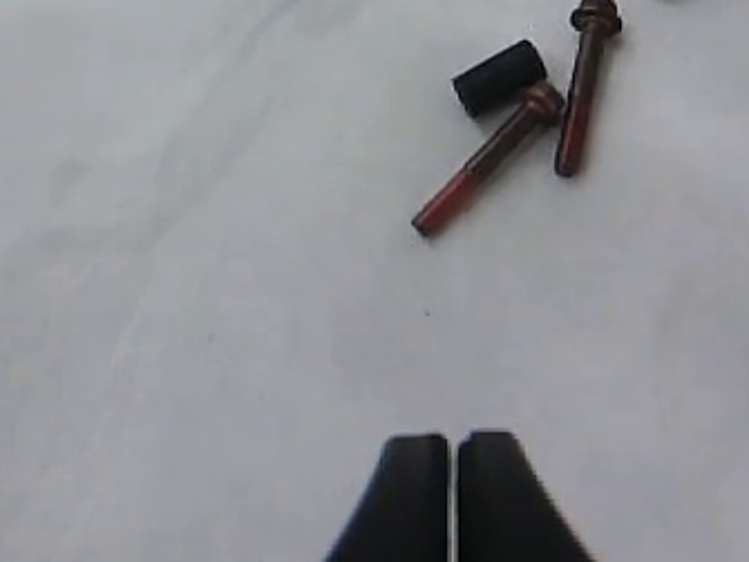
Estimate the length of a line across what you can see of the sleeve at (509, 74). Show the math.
Real size ≈ 3.5 cm
Endpoints: (459, 102), (540, 58)
Size in pixels = √((540 − 459)² + (102 − 58)²) = 92 px
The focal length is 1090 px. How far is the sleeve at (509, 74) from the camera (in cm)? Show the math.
Depth = focal length × real size ÷ size in pixels = 1090 × 3.5 ÷ 92 = 41.5 cm
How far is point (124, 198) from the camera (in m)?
0.442
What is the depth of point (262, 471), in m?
0.377
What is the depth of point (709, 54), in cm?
42.0
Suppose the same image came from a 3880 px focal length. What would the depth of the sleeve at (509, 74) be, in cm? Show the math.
Depth = focal length × real size ÷ size in pixels = 3880 × 3.5 ÷ 92 = 147.6 cm
